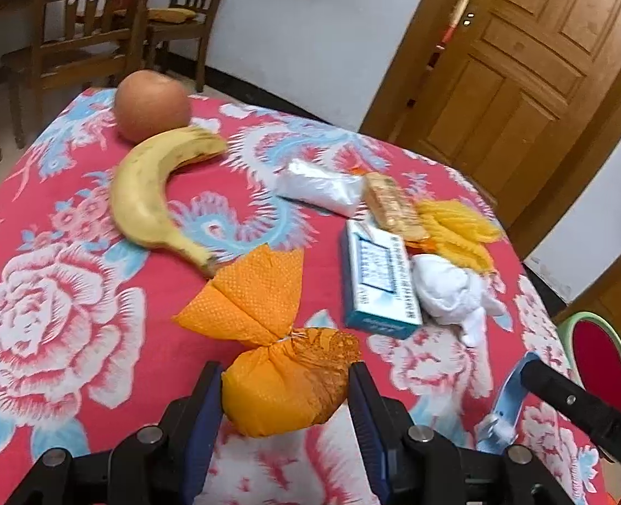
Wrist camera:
The camera sees pixel (x=173, y=115) at a depth of 10.1 inches.
Seen from the camera, pixel (x=415, y=180) lies at a depth of 16.4 inches.
Relative to the camera, pixel (x=466, y=294) sits at a depth of 8.8 inches.
